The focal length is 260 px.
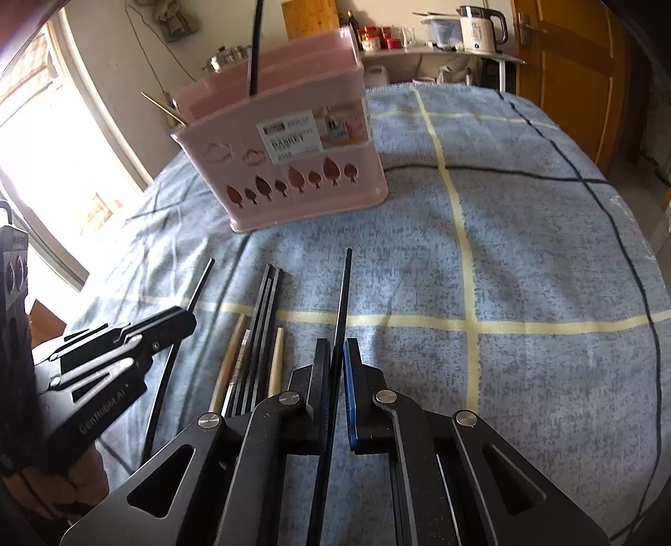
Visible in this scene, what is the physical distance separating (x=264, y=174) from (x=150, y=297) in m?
0.164

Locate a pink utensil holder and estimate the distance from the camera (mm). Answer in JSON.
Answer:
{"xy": [293, 167], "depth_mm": 177}

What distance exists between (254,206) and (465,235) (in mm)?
168

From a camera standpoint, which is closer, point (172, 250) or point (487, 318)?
point (487, 318)

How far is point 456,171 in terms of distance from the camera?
197 mm

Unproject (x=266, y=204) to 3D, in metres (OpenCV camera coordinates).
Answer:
(-0.057, -0.065, 0.206)

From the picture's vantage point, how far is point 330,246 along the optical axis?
18.3 centimetres

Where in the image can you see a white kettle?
(478,25)

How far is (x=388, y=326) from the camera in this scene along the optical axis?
13.8 centimetres

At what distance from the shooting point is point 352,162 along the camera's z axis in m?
0.174

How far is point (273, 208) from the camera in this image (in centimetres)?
20.9

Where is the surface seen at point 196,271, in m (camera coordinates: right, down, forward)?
(-0.122, -0.009, 0.206)

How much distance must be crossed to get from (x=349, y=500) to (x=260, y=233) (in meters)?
0.201

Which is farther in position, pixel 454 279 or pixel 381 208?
pixel 381 208

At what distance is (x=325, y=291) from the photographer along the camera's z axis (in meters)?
0.163

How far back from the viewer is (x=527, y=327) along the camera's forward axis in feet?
0.368

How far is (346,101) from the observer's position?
0.133 metres

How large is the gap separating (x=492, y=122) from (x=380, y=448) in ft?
1.221

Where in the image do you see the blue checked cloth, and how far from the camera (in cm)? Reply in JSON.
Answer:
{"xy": [524, 251], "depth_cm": 13.6}

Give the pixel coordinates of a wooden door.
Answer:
(565, 63)

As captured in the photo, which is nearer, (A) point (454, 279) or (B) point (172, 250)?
(A) point (454, 279)
